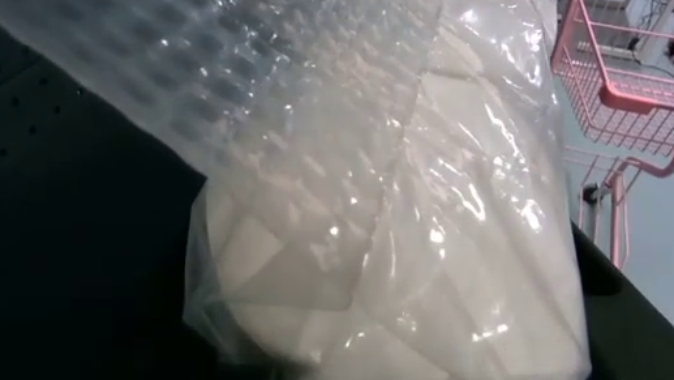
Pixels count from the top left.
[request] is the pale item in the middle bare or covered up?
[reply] it's covered up in a see-through wrapping.
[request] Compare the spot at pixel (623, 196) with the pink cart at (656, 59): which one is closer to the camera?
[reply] The spot at pixel (623, 196) is nearer the lens.
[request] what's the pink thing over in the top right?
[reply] a wire cart with baskets
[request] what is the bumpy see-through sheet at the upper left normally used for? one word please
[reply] cushioning
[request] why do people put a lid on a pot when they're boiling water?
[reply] it keeps the heat in so the water boils faster.
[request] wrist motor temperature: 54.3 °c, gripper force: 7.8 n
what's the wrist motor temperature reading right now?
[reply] the wrist motor temperature is 54.3 °c.
